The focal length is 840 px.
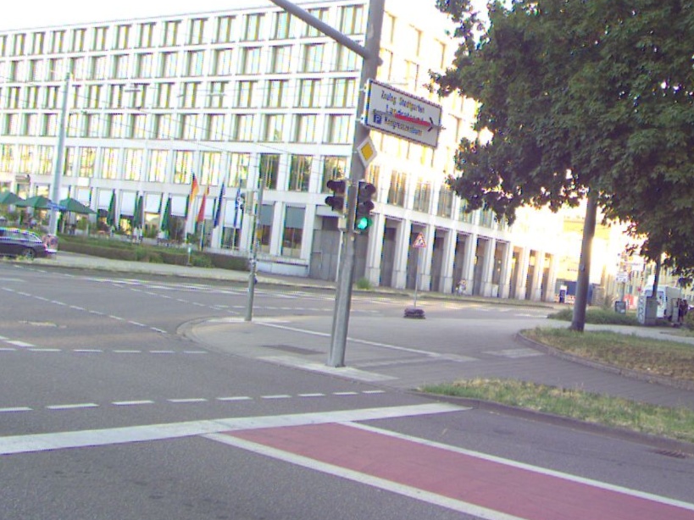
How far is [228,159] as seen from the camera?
79.7 metres

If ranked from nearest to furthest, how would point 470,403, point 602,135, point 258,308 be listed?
point 470,403 < point 602,135 < point 258,308

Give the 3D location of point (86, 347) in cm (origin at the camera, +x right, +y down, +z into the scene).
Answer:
(-405, 136, 1407)

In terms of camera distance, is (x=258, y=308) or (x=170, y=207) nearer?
(x=258, y=308)

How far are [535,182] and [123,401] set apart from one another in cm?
1001

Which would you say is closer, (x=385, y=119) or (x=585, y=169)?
(x=385, y=119)

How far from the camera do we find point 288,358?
15.7 m

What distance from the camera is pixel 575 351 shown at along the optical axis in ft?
65.5

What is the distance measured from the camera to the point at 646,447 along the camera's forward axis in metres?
9.90

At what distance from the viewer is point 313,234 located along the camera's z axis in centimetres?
7215

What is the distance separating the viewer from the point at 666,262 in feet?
60.4

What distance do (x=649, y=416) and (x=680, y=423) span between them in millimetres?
588

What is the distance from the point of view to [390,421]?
9.89 metres

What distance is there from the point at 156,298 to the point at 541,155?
497 inches

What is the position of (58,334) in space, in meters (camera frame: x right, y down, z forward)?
(-4.84, 1.25, 15.28)

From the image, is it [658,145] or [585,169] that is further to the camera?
[585,169]

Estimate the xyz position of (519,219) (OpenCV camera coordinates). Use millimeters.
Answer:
(4024, -918, 19320)

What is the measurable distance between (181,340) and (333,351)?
9.80 ft

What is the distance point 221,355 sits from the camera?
598 inches

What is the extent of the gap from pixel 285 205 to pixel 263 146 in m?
5.74

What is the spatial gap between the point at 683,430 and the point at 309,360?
7.17 meters

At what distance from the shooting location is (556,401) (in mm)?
12533

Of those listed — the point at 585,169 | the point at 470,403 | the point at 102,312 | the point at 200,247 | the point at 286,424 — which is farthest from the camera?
the point at 200,247
